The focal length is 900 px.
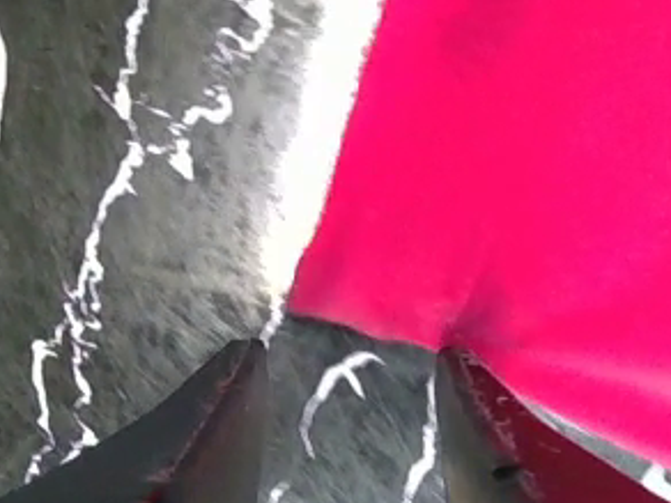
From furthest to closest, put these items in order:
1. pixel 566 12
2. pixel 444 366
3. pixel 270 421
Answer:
pixel 270 421
pixel 444 366
pixel 566 12

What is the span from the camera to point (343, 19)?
0.136 metres

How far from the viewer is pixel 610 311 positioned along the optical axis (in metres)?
0.137

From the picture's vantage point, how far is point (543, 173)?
0.133m

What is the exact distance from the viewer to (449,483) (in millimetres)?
158

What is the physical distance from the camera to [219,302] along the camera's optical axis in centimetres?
16.4

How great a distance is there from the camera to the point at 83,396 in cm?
18.4

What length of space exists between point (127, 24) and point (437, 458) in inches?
3.66

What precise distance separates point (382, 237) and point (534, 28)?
0.041 metres

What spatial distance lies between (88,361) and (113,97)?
2.21 inches

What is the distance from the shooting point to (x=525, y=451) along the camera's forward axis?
3.86 inches

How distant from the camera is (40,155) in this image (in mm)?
163

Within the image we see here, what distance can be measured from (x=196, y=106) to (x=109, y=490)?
0.259ft

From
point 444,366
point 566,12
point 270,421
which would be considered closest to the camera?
point 566,12

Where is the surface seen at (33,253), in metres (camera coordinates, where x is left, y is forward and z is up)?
(0.058, 0.173, 0.000)

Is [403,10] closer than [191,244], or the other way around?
[403,10]

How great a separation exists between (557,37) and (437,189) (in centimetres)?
2.9

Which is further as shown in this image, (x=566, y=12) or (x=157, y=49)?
(x=157, y=49)

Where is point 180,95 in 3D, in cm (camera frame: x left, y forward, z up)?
(2.6, 14.9, 2.6)

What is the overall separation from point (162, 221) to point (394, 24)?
5.6 cm

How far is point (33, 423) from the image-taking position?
0.192 m

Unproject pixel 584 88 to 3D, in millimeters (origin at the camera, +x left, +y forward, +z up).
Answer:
(-35, 126, 23)

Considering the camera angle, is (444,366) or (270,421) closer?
(444,366)
